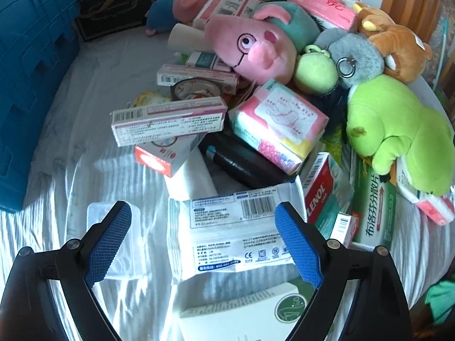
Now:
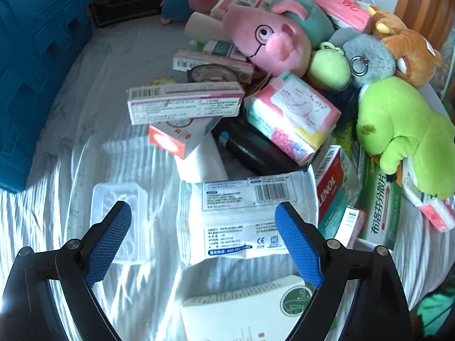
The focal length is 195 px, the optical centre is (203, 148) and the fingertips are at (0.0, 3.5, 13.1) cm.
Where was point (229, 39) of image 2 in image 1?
[211, 49]
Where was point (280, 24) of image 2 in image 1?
[262, 32]
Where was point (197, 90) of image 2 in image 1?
[179, 109]
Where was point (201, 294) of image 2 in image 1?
[198, 304]
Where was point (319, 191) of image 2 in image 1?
[307, 201]
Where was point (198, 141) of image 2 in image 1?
[184, 158]
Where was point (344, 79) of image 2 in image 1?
[331, 82]
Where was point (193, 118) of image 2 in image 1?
[177, 136]
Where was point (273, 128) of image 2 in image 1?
[259, 140]
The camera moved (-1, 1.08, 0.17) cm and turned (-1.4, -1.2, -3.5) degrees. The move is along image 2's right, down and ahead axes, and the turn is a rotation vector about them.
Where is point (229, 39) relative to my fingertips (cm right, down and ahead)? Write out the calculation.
In image 1: (211, 49)
Lens distortion: too large to triangulate
Depth ≈ 25.0 cm
Right of the camera ≈ 3.7 cm
Down from the camera ≈ -15.9 cm
Offset = (right, down, depth) − fingertips = (3.7, -15.9, 25.0) − (0.0, 3.5, 13.1) = (3.7, -19.4, 11.9) cm
Is that point where the fingertips would close? no
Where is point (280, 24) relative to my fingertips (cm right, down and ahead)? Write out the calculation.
In image 1: (262, 32)
Lens distortion: too large to triangulate
Depth ≈ 18.8 cm
Right of the camera ≈ 9.2 cm
Down from the camera ≈ -14.9 cm
Offset = (right, down, depth) − fingertips = (9.2, -14.9, 18.8) − (0.0, 3.5, 13.1) = (9.2, -18.4, 5.7) cm
Is that point where the fingertips would close? no
